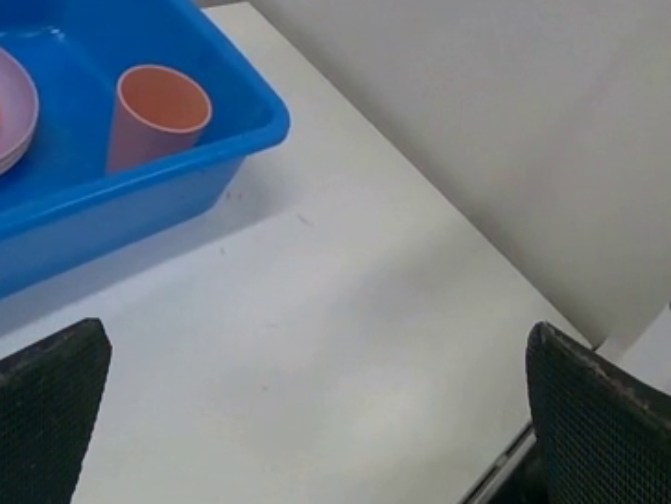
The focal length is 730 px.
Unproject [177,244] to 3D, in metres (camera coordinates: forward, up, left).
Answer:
(0.733, 0.007, 0.159)

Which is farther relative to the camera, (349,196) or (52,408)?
(349,196)

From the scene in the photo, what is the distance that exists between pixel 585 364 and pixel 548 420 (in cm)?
1.8

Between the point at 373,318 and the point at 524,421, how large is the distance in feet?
0.653

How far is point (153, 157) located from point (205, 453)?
10.44 inches

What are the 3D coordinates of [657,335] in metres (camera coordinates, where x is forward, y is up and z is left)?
(0.530, -0.061, -0.237)

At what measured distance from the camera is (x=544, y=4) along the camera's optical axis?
0.830m

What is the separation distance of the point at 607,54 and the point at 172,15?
1.566 ft

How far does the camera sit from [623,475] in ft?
0.311

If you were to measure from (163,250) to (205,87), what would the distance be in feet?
0.565

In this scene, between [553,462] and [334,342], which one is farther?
[334,342]

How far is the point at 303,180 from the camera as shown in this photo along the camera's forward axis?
2.885 feet

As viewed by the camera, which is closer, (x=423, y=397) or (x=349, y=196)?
(x=423, y=397)

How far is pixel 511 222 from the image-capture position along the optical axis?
0.958 meters

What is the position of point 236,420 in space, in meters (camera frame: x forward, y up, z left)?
(0.639, -0.148, 0.087)

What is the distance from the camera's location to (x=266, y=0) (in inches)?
43.05

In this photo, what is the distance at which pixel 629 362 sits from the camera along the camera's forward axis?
56.4cm

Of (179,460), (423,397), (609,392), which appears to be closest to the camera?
(609,392)

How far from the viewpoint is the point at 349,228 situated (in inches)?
33.80

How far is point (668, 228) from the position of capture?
0.831 metres

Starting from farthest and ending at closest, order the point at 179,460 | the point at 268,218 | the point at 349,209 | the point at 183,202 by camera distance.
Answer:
the point at 349,209
the point at 268,218
the point at 183,202
the point at 179,460

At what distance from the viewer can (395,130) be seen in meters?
1.025
